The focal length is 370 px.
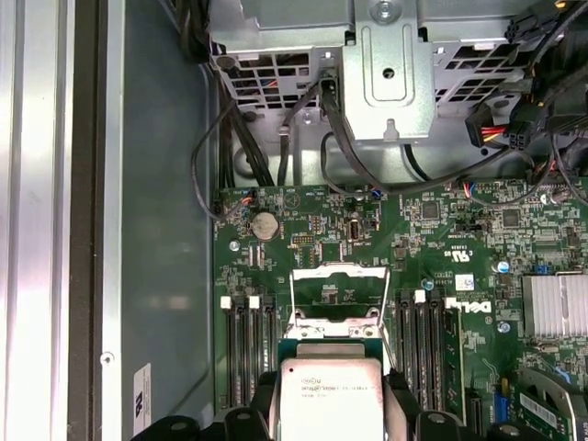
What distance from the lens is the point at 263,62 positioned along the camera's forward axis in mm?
214

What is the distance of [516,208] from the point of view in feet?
0.870

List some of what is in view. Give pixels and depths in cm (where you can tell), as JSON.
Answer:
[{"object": "cpu cover", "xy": [338, 271]}, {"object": "metal drive cage", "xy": [386, 73], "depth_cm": 19.4}, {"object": "finned heatsink", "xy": [555, 318], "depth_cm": 24.9}]

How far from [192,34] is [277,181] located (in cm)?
12.1

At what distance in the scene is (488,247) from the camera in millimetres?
264

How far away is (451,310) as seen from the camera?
0.244 meters

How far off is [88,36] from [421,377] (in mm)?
274

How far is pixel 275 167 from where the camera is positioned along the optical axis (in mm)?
293

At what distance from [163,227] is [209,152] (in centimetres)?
9.7

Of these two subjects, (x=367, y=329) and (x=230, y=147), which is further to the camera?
(x=230, y=147)

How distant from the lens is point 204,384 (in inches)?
9.82

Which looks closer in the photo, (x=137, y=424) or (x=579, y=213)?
(x=137, y=424)

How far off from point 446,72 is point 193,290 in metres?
0.215

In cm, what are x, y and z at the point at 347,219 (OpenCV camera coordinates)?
(4.1, -0.5, 27.0)

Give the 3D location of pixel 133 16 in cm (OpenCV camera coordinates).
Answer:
(-7.3, -9.6, 16.5)

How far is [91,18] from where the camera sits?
0.426 ft

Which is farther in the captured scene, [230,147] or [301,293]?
[230,147]

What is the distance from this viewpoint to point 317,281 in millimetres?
269
